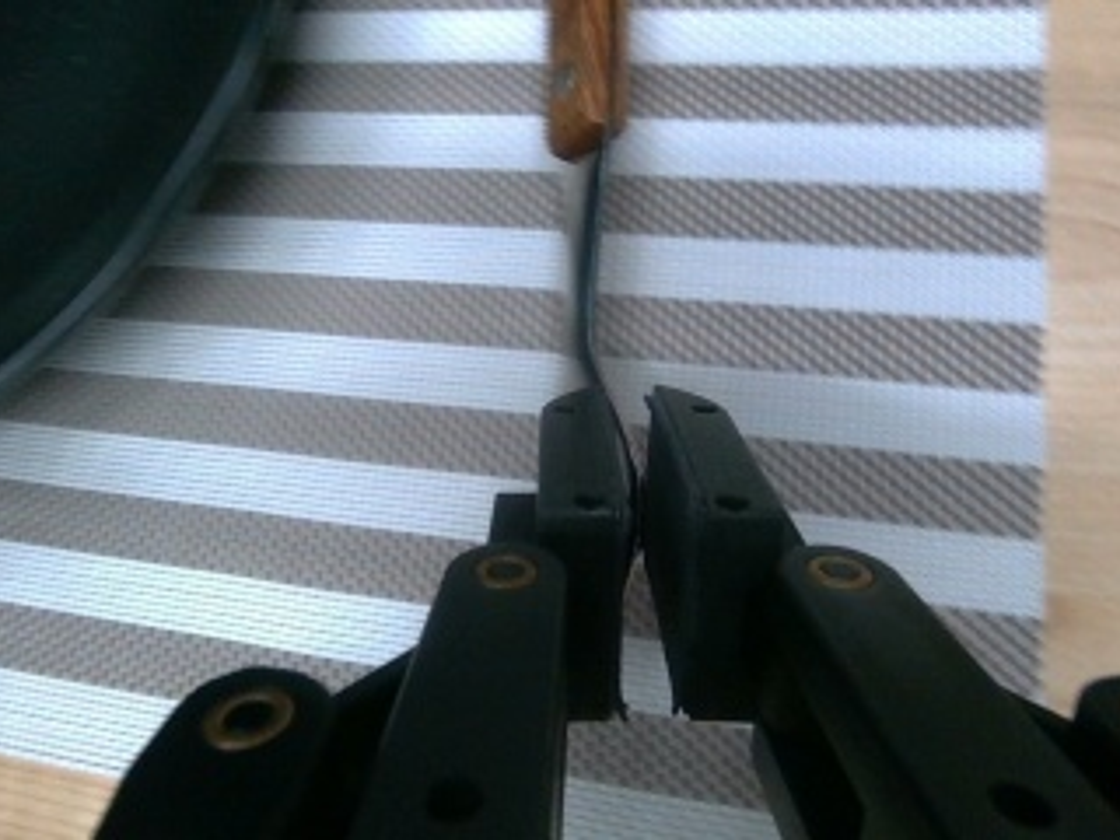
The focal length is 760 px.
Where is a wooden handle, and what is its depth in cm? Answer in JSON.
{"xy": [586, 50], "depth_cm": 12.8}
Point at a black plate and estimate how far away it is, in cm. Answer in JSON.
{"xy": [19, 120], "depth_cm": 15.3}
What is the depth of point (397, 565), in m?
0.13
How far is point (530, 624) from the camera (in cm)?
6.5
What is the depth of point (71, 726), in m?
0.14
